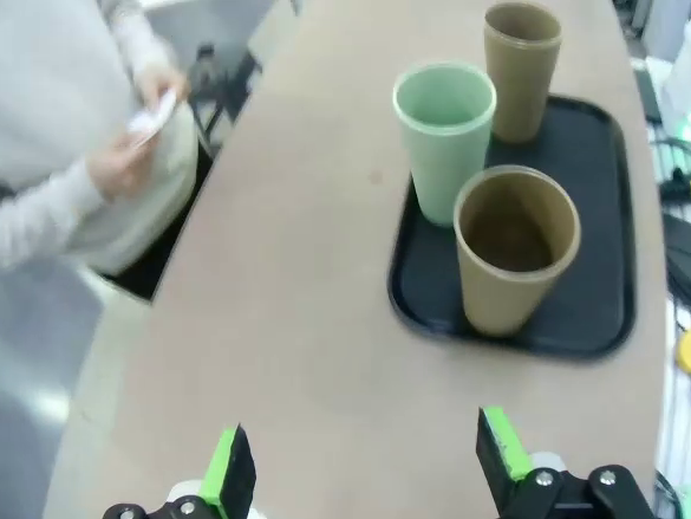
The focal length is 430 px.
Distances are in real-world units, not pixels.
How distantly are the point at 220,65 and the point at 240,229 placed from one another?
4.038ft

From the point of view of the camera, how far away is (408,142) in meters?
0.353

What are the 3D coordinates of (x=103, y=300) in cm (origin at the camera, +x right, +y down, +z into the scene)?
(-105.7, 17.6, 165.6)

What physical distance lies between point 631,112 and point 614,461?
449mm

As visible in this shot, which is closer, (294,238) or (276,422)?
(276,422)

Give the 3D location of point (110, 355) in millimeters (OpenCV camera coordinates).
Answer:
(-949, 382, 1516)

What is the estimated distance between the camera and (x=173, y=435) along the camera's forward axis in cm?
41.8

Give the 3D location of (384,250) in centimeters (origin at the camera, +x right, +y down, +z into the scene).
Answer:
(4.2, -1.0, 46.4)

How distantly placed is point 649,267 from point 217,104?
1529 mm

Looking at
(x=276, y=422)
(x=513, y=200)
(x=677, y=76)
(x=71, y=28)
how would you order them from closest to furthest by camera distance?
(x=513, y=200)
(x=276, y=422)
(x=71, y=28)
(x=677, y=76)

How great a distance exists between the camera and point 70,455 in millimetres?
1348

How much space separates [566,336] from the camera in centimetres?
37.5

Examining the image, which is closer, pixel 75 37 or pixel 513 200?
pixel 513 200

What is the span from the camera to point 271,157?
56.1cm

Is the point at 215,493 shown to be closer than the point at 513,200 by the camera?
Yes

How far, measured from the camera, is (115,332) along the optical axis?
1.562 meters

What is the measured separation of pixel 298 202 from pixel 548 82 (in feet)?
1.065

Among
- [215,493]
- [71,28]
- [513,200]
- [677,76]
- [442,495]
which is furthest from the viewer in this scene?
[677,76]

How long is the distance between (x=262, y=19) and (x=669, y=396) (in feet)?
8.927

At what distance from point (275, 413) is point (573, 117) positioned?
50.9 cm

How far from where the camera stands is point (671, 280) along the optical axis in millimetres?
489

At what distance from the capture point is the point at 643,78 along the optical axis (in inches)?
25.96

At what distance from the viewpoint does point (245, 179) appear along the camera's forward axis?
0.555m
